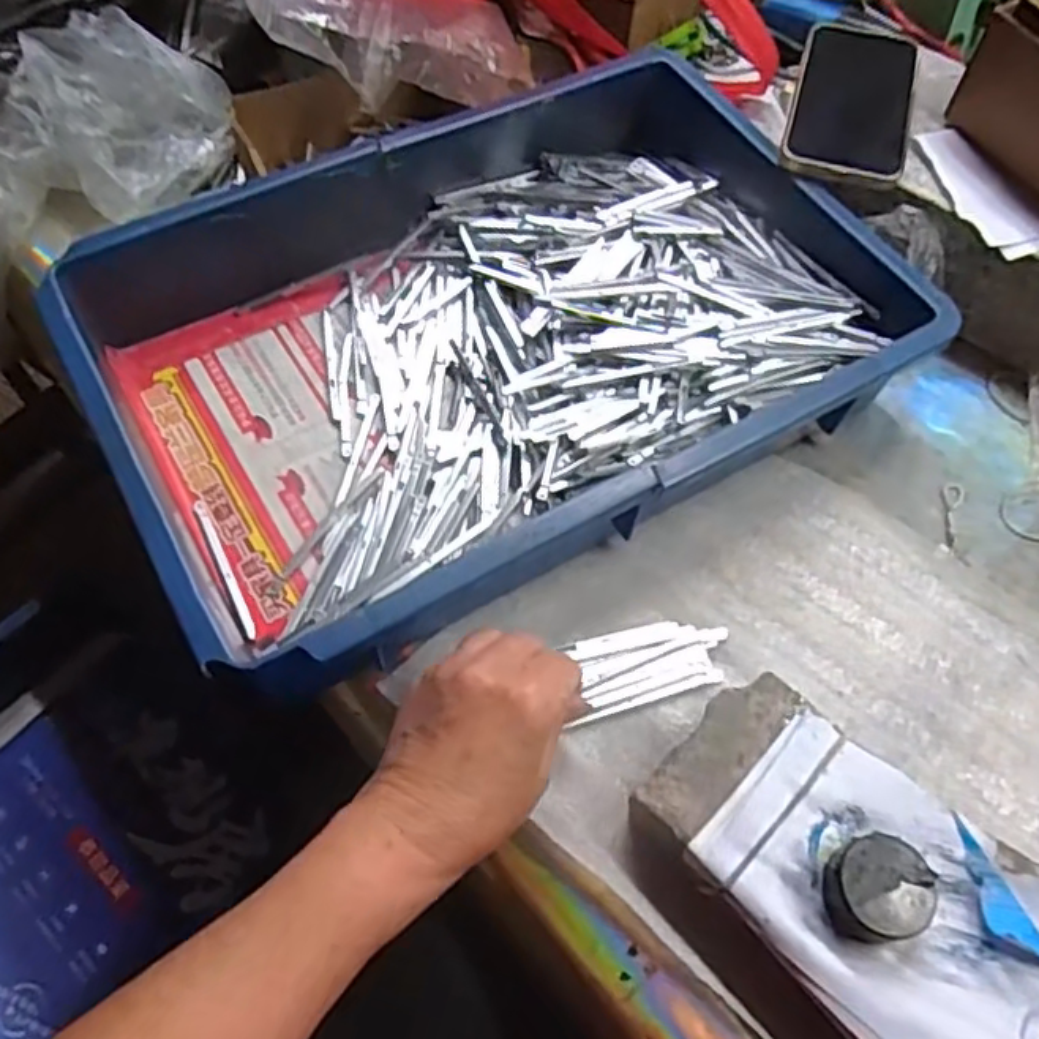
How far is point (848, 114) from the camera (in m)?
0.557
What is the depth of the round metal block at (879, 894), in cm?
35.7
